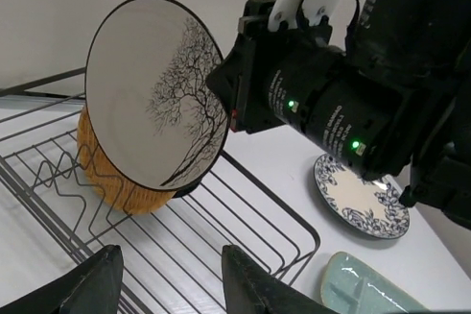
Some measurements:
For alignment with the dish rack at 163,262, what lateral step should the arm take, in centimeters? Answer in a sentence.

The TCP must translate sideways to align with the dish rack at 163,262, by 2.2 cm to the left.

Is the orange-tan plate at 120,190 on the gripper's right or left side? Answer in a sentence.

In this image, the orange-tan plate at 120,190 sits on the gripper's left.

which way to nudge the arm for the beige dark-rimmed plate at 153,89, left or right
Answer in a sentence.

In the photo, the beige dark-rimmed plate at 153,89 is found to the left of the gripper.

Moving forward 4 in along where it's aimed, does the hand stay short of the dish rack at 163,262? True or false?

True

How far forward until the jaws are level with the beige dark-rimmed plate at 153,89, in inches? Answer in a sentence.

Projected onto the approach axis, the distance from the fingertips to the beige dark-rimmed plate at 153,89 comes to 11.4 in.

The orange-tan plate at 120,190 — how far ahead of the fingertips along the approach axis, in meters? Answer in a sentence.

The forward distance from the fingertips along the gripper's pointing direction to the orange-tan plate at 120,190 is 0.262 m.

